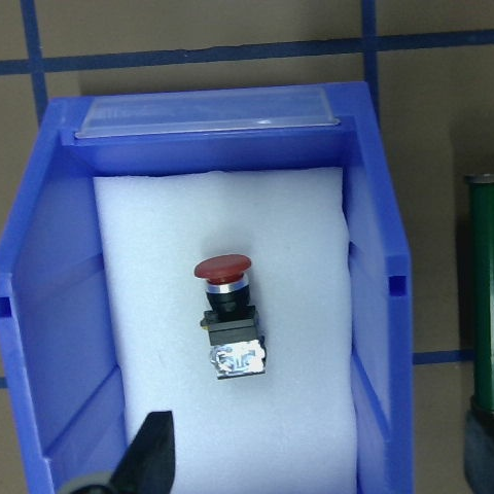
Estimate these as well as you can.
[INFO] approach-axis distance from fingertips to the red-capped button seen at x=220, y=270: 0.15 meters
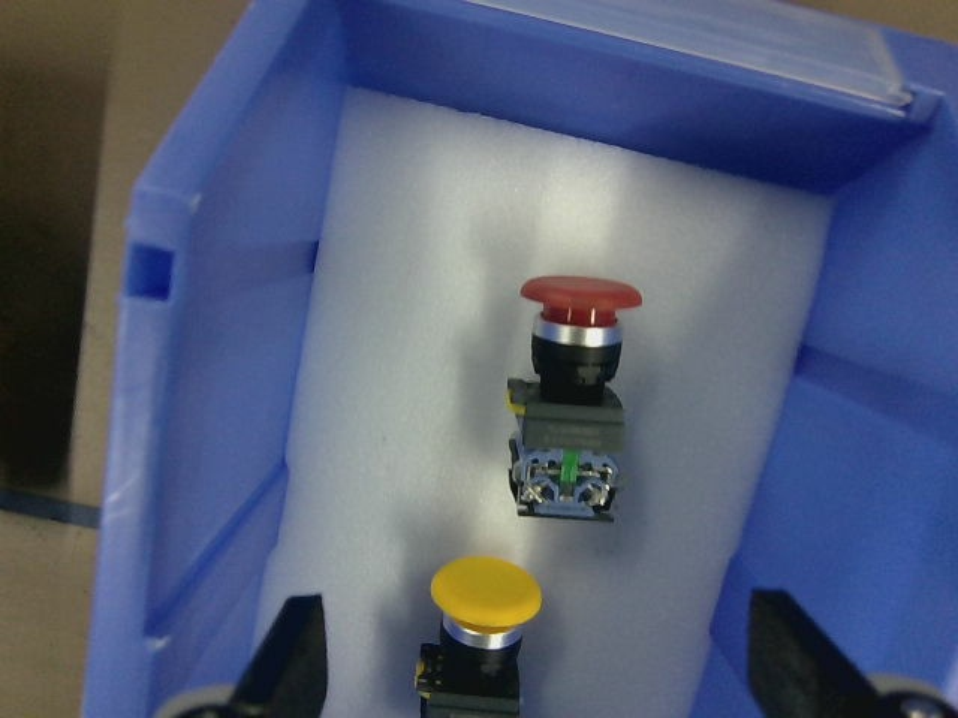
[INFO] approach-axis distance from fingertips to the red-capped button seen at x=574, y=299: 0.06 meters
